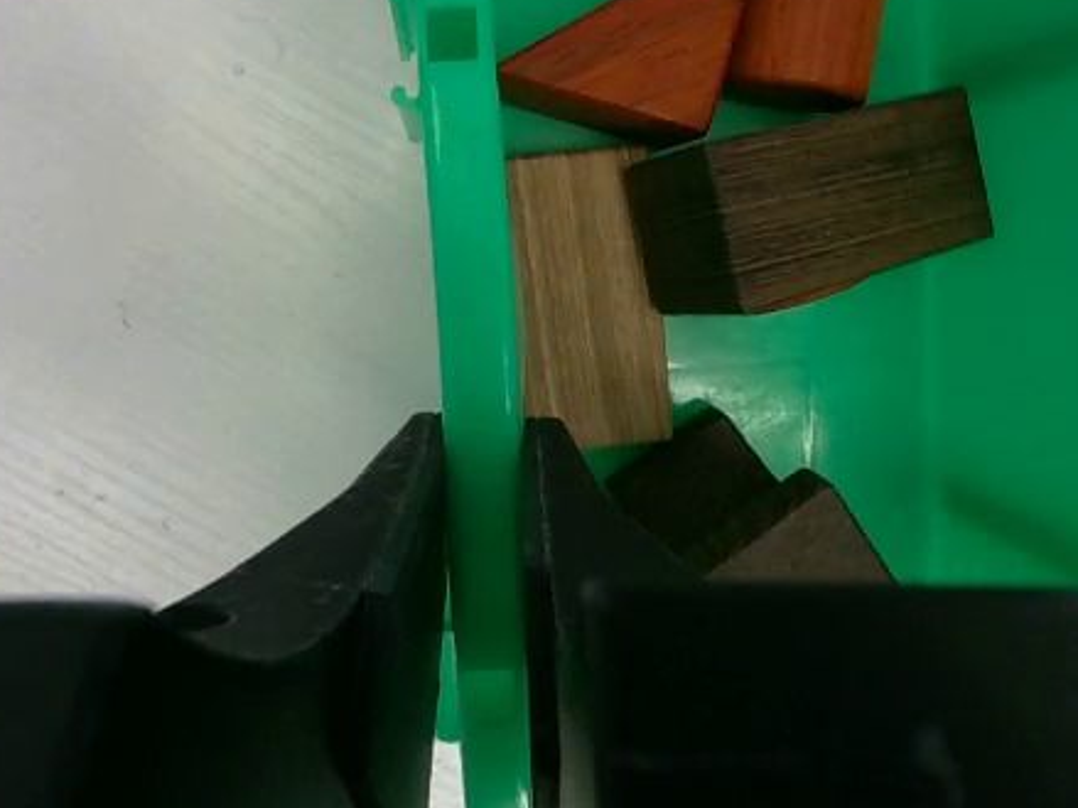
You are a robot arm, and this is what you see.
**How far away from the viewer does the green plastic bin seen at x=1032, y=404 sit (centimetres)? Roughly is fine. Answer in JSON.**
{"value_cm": 19}

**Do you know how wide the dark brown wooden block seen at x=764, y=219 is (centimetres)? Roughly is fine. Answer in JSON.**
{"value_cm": 3}

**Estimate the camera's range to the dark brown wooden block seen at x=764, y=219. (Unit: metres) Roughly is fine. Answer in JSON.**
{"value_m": 0.17}

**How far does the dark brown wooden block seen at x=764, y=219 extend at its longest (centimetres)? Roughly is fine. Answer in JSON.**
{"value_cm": 7}

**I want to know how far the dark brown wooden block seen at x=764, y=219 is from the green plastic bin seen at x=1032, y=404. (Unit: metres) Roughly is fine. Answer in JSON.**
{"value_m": 0.07}

